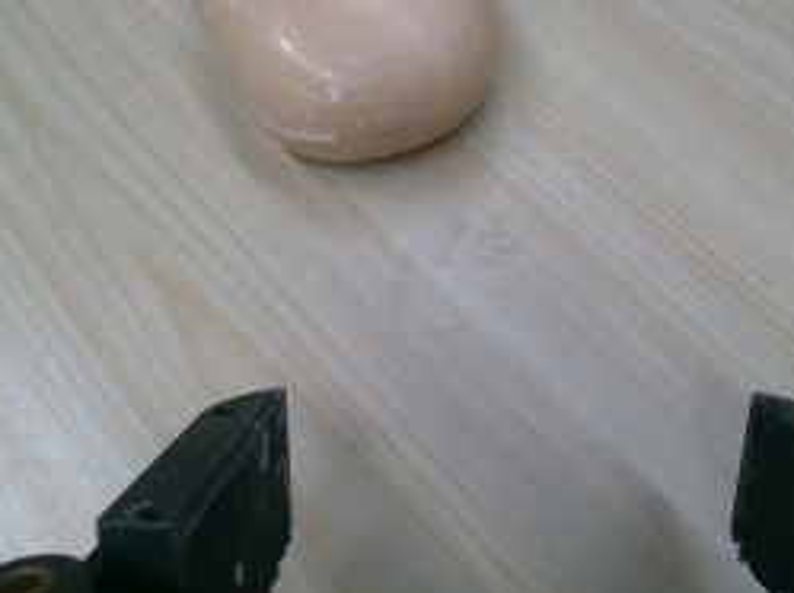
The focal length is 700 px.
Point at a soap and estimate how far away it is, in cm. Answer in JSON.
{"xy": [358, 74], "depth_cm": 12.4}
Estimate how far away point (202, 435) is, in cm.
8.0
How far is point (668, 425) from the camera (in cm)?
12.6
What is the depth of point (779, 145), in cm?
14.9
